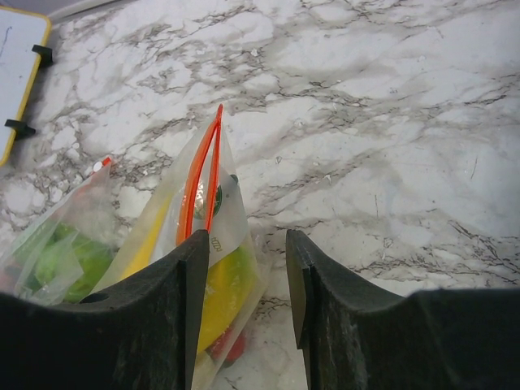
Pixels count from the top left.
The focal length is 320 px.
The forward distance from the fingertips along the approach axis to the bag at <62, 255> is 2.8 inches.
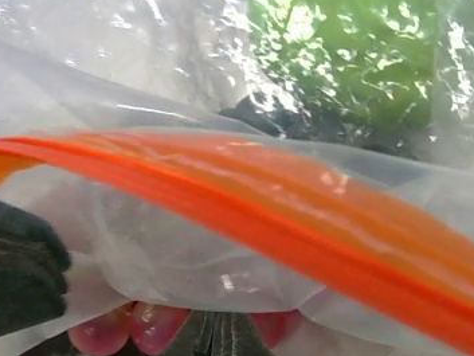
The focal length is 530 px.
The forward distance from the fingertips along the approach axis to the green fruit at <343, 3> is 2.3 inches.
